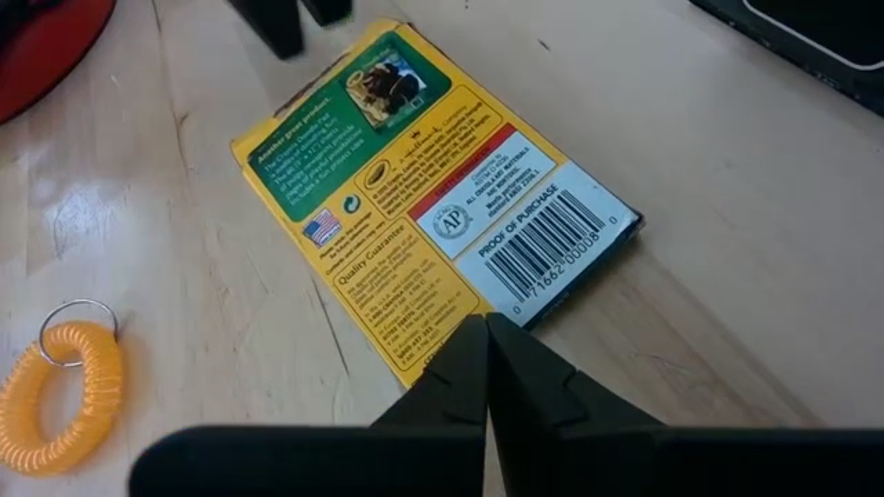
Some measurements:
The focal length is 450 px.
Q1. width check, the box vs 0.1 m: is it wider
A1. no

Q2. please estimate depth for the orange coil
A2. 0.136 m

